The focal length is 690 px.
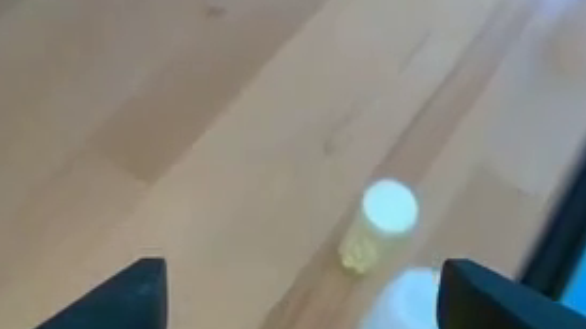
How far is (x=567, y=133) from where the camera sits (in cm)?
45.5

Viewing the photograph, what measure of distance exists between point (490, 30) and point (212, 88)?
20.1 centimetres

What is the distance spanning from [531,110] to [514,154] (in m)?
0.040

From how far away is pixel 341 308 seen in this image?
36.5 centimetres

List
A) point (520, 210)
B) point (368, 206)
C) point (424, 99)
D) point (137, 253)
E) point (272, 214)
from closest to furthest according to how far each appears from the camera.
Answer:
point (368, 206) < point (137, 253) < point (272, 214) < point (520, 210) < point (424, 99)

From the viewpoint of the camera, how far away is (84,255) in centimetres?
35.2

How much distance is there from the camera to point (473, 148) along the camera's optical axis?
1.425 feet

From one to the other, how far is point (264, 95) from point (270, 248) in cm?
10.1

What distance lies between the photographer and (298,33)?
1.490 feet

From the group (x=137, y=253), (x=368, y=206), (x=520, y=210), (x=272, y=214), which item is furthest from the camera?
(x=520, y=210)

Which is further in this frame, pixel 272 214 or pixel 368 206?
pixel 272 214

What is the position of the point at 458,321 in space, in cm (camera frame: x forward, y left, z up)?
(9.6, -2.2, -2.2)

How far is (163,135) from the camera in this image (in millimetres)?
397

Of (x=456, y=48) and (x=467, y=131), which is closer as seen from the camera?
(x=467, y=131)

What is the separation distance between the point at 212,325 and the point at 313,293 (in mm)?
56

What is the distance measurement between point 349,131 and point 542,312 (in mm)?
339

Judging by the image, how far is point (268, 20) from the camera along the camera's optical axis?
0.456m

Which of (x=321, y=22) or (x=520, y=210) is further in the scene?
(x=321, y=22)

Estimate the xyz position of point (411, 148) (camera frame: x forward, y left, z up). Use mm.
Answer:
(425, -70, 9)

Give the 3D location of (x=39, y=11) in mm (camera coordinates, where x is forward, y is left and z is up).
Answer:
(425, 160, 96)

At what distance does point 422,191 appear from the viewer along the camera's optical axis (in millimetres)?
412

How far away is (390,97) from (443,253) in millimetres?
106

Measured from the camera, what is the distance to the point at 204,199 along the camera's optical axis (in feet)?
1.250
